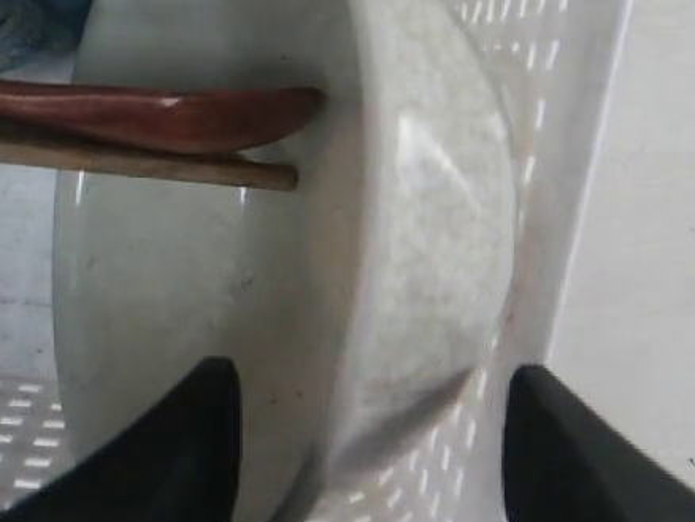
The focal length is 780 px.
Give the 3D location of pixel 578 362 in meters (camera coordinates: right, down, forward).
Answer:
(0.066, 0.029, 0.224)

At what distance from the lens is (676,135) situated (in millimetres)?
210

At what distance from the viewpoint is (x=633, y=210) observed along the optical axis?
0.21 meters

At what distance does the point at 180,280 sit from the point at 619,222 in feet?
0.39

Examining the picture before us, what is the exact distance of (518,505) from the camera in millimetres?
113

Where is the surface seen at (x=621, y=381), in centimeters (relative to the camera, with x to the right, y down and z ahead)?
(7.9, 3.5, 22.8)

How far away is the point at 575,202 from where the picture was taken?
21.1cm

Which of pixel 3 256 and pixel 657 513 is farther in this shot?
pixel 3 256

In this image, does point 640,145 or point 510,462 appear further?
point 640,145

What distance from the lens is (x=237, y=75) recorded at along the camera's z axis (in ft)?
0.56

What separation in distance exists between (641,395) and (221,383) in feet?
0.52

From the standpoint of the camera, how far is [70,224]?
189 mm

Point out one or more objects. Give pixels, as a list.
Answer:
- wooden spoon (151,115)
- off-white bowl (403,224)

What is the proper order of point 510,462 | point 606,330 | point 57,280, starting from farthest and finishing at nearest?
point 606,330, point 57,280, point 510,462

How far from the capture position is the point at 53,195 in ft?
0.63

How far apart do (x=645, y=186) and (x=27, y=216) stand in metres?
0.16

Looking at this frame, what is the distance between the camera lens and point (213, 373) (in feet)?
0.38

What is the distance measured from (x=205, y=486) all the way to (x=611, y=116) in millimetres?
152
